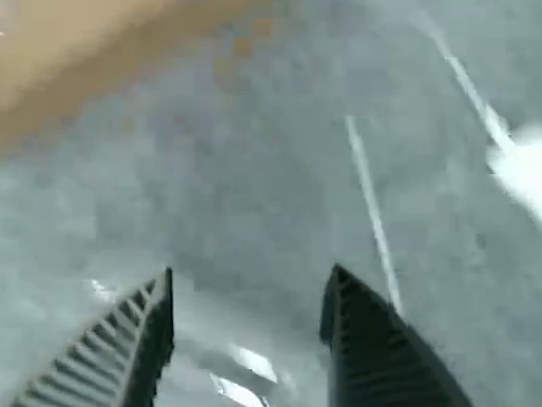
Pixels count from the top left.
The z-distance from the camera to point x=417, y=42 is 25.8 cm.
Point x=264, y=124 sits 25.0 cm from the camera.
The box at x=49, y=18 is at a depth of 27.0 cm.
The z-distance from the camera to point x=240, y=279 is 23.2 cm.
Along the camera's viewing axis, point x=386, y=74 is 25.4 cm out.
The distance between the lens and point x=445, y=104 is 24.9 cm.
The camera's distance to point x=540, y=48 comes out to 25.5 cm.
